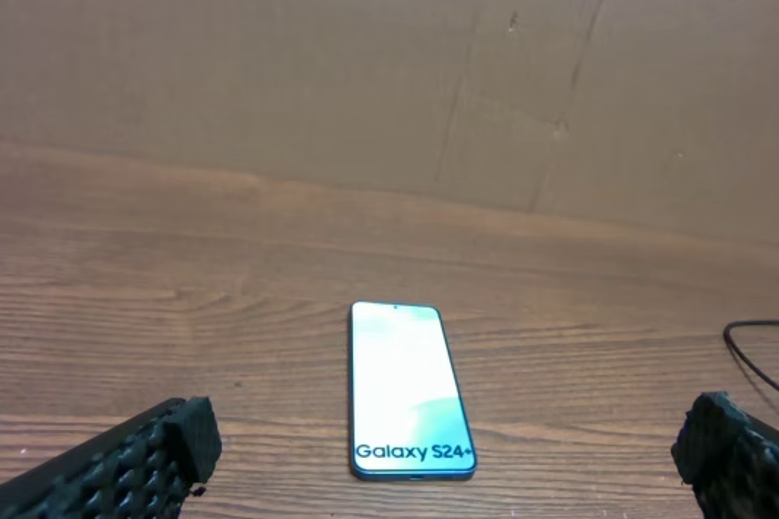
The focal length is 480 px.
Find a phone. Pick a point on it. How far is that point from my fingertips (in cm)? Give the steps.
Where the fingertips would meet: at (425, 425), depth ≈ 9.5 cm
Phone: at (410, 432), depth ≈ 28.9 cm
Ahead = object depth − fingertip depth = 28.9 − 9.5 = 19.4 cm
Right of the fingertips ≈ -1.1 cm
Down from the fingertips ≈ 7.2 cm
Distance = √(ahead² + right² + down²) = √(19.4² + (-1.1)² + 7.2²) = 20.7 cm
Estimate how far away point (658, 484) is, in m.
0.307
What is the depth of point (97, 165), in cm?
51.2
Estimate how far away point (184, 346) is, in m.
0.321
